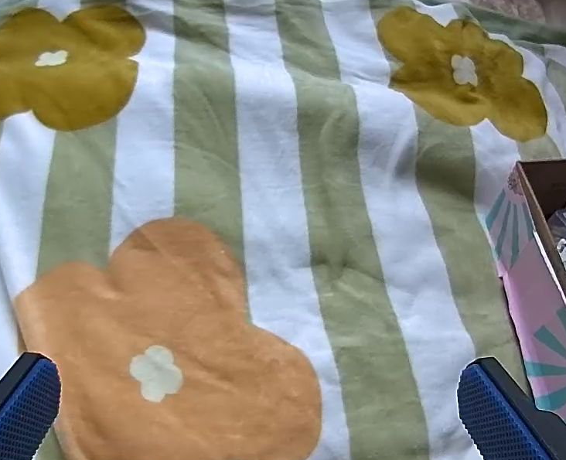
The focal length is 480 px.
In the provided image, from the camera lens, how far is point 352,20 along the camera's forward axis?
62.9 cm

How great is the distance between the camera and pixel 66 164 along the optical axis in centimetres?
45.6

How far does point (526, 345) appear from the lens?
0.422 meters

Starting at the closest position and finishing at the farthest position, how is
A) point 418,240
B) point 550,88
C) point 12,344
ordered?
point 12,344
point 418,240
point 550,88

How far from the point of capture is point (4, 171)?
1.456ft

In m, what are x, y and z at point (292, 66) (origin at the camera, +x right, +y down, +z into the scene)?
(0.013, -0.205, 0.573)

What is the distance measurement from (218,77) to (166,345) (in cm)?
31.7

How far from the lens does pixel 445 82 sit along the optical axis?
60.4 cm

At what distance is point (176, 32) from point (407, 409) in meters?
0.526

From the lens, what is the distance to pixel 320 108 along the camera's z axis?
52.5 cm

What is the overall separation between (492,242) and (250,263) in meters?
0.258

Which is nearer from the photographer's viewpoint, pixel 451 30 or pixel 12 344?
pixel 12 344

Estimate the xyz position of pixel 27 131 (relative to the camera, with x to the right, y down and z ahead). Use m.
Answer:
(-0.288, -0.112, 0.475)

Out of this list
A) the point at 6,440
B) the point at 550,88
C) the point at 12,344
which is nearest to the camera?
the point at 6,440

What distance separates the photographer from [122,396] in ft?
1.129

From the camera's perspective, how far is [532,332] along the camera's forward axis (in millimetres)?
418

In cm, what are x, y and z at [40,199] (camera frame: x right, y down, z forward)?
(-23.9, -3.0, 42.8)

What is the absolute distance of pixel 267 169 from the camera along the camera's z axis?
48.4 cm

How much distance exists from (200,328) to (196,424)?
3.30 inches

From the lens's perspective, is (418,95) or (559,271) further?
(418,95)

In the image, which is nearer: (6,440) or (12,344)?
(6,440)

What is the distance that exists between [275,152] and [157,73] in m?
0.181

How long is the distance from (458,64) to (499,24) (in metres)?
0.229
